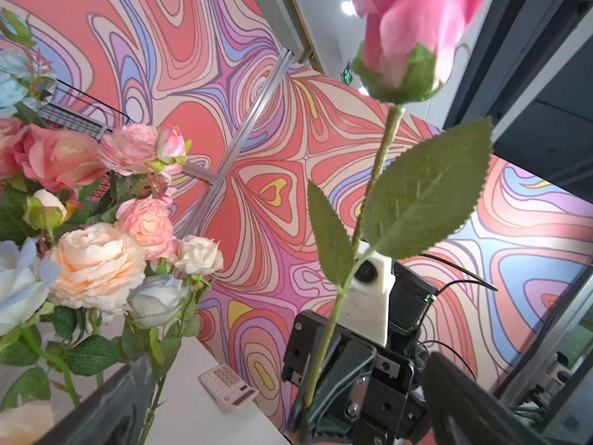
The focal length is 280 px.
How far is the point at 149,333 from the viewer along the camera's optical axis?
321mm

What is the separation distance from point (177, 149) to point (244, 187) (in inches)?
29.32

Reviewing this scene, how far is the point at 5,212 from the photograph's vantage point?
0.31 m

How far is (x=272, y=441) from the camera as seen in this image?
0.78m

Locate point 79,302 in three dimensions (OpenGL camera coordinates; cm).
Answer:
(-17.2, -5.9, -21.6)

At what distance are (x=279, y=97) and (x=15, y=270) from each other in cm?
92.7

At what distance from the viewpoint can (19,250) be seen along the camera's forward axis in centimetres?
19.7

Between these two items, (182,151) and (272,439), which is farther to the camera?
(272,439)

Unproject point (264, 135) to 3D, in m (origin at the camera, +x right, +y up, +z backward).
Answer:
(-0.116, 0.296, -0.987)

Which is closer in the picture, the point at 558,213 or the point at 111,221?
the point at 111,221

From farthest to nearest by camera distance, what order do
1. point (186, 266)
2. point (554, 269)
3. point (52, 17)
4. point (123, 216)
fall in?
1. point (554, 269)
2. point (52, 17)
3. point (186, 266)
4. point (123, 216)

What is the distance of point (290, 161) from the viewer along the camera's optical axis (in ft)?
3.09

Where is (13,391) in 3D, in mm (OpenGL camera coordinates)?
(-202, -112, -195)

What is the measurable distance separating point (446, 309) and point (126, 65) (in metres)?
0.98

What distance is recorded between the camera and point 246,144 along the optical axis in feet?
3.31

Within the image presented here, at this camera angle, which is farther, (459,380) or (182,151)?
(182,151)

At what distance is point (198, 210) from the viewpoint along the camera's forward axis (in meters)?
1.03

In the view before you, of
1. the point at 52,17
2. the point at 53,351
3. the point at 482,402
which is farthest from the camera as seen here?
the point at 52,17

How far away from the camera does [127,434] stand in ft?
0.28

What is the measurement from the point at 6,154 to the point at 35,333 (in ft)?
0.59

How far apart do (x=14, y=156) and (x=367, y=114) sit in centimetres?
82.2

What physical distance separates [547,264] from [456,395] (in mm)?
854

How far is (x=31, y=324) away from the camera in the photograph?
0.20m
